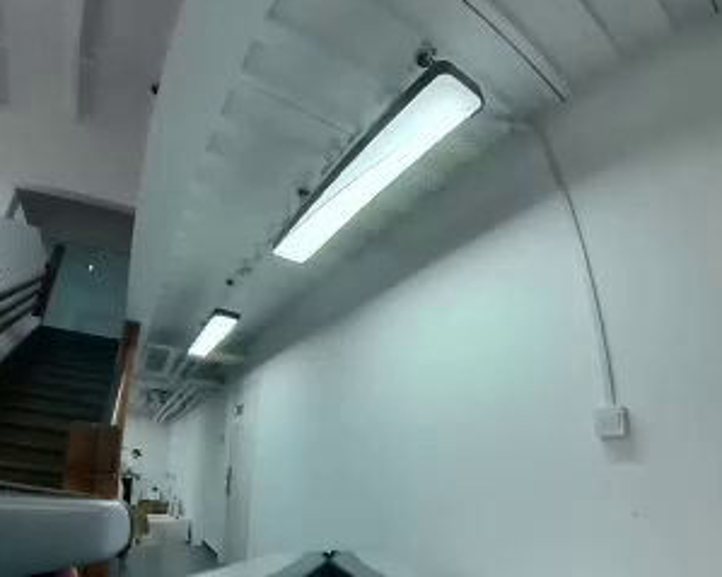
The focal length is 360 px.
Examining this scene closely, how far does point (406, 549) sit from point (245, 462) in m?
2.447

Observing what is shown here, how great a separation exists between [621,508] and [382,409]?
117.8cm

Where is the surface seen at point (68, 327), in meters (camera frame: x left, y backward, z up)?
(3.932, -4.103, -0.338)

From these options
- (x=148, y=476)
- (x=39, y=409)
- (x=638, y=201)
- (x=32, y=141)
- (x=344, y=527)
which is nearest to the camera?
(x=638, y=201)

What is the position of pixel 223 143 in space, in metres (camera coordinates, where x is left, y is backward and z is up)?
(0.617, -1.629, 0.687)

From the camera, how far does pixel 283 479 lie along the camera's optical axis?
2455 mm

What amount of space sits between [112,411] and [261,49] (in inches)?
105.27

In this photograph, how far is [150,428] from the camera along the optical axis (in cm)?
524.8

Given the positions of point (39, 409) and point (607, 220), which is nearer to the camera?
point (607, 220)

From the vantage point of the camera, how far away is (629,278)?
99.7 centimetres

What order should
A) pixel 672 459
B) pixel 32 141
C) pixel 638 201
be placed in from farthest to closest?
pixel 32 141 > pixel 638 201 > pixel 672 459

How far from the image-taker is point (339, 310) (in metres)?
2.456

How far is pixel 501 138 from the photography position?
1610 millimetres

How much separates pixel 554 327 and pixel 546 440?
37.9 centimetres

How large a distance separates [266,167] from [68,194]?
4480 millimetres

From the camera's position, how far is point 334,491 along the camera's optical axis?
189.4 centimetres

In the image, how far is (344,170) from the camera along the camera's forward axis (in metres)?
1.335

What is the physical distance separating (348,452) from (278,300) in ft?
5.292

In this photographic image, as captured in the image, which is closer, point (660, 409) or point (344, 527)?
point (660, 409)

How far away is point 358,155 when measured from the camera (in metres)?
1.273

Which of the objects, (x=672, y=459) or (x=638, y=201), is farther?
(x=638, y=201)

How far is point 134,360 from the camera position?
2797 millimetres

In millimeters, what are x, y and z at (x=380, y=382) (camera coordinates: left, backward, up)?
(-104, -1853, -486)
